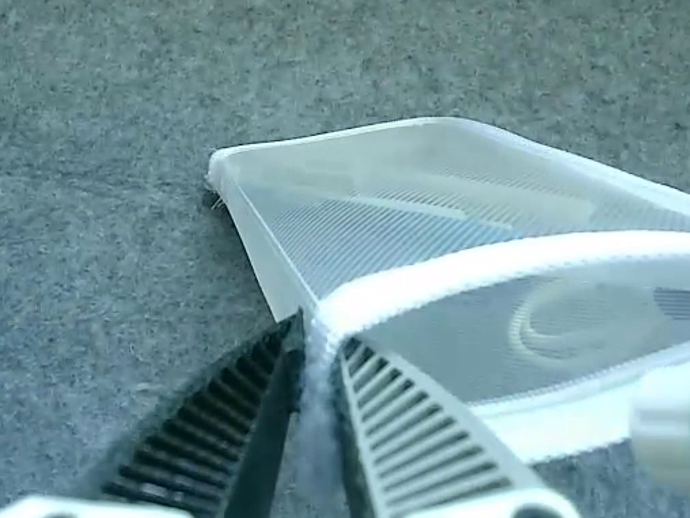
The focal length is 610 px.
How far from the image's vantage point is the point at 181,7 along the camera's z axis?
0.322 metres

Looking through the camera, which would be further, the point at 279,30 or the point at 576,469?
the point at 279,30

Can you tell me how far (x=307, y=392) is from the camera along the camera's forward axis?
0.405 feet

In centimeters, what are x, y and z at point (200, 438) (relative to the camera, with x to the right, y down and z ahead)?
(-2.2, 2.8, 9.5)

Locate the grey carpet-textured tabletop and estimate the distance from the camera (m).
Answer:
(56,80), 0.313 m

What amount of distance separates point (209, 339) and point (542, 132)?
0.199 metres

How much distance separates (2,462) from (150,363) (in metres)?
0.079

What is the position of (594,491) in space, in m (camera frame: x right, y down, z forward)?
(0.116, 0.108, 0.293)

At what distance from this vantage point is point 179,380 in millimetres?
291

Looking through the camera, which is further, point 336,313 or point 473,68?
point 473,68

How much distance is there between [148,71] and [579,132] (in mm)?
226

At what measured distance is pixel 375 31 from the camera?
32.5cm

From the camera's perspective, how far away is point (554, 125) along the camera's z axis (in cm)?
32.1

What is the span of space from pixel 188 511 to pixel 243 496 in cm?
1.1

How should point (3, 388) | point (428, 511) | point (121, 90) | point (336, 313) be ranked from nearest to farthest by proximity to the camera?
point (428, 511), point (336, 313), point (3, 388), point (121, 90)

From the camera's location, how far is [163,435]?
0.093 metres

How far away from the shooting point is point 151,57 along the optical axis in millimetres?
317

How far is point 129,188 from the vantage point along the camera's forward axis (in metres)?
0.305
